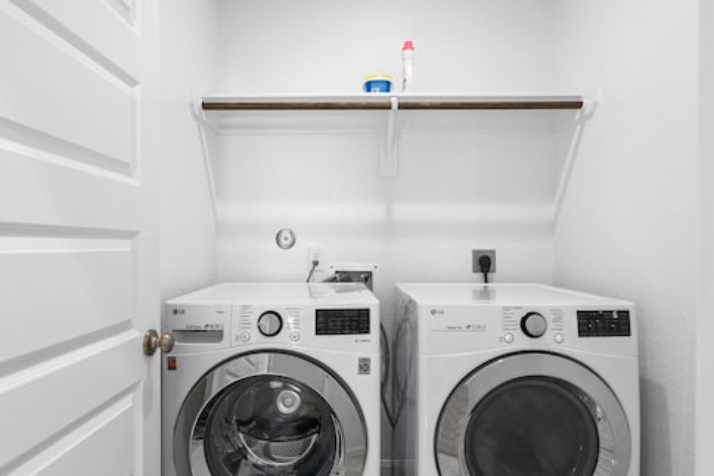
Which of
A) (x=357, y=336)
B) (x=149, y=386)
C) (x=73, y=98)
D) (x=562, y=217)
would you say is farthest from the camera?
(x=562, y=217)

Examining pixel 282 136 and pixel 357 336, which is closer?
pixel 357 336

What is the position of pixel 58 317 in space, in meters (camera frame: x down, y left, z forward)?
(0.14, 0.53, 0.84)

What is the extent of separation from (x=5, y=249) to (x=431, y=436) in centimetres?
117

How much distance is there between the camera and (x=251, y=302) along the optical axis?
4.78 feet

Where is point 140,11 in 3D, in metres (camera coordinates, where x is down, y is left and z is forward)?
(-0.55, 0.53, 1.18)

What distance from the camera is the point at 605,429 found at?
141 cm

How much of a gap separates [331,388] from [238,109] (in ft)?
3.95

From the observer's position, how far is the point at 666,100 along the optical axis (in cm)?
147

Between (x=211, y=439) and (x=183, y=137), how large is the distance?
1.07 m

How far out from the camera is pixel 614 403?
142 centimetres

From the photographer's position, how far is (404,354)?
5.77 ft

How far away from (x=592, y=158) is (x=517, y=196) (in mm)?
418

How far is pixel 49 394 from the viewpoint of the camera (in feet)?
2.66

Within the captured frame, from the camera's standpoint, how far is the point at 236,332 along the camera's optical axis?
4.68ft

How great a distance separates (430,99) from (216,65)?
39.5 inches

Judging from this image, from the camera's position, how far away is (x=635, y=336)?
4.75ft

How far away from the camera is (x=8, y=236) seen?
74 cm

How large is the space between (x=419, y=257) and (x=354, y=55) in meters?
1.00

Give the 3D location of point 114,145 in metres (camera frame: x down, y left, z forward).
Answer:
(-0.20, 0.52, 1.04)

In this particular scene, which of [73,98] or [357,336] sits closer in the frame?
[73,98]

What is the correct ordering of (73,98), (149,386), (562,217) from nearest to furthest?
1. (73,98)
2. (149,386)
3. (562,217)

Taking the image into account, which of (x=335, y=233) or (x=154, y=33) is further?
(x=335, y=233)
